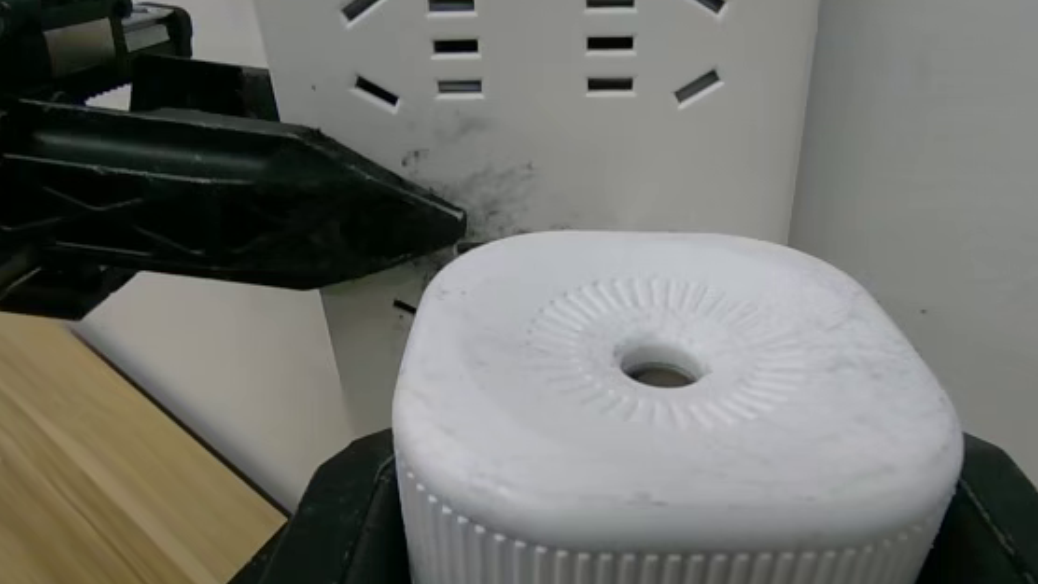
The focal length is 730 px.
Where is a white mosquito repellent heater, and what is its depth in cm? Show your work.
Position in the image: (674, 417)
Opposite edges: (402, 519), (943, 519)
Size in pixels = 943 − 402 = 541 px
Physical size ≈ 5.1 cm
Depth = focal length × physical size / size in pixels = 730 × 5.1 / 541 = 6.9 cm
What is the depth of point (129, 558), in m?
0.363
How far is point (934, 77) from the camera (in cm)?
13.7
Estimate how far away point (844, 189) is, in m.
0.156
